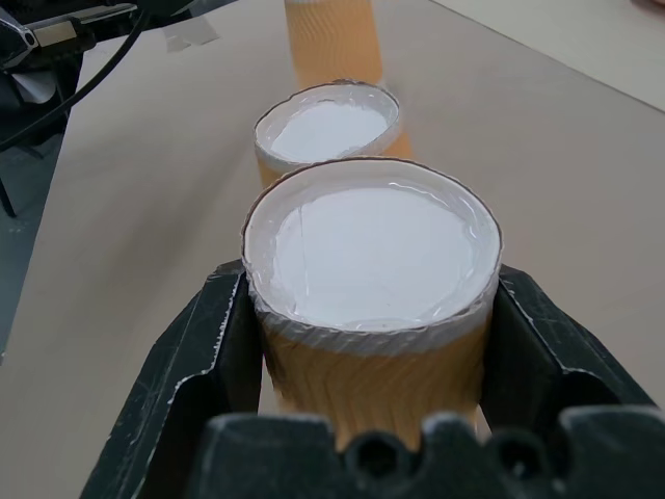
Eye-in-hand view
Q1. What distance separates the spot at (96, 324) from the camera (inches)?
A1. 7.8 in

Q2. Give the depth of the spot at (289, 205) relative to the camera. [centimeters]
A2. 9.5 cm

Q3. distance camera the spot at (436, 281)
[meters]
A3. 0.074 m

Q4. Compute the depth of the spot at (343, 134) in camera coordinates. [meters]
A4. 0.137 m

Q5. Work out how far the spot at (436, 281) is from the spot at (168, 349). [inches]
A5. 1.8 in

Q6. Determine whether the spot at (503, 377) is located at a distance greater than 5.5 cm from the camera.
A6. yes

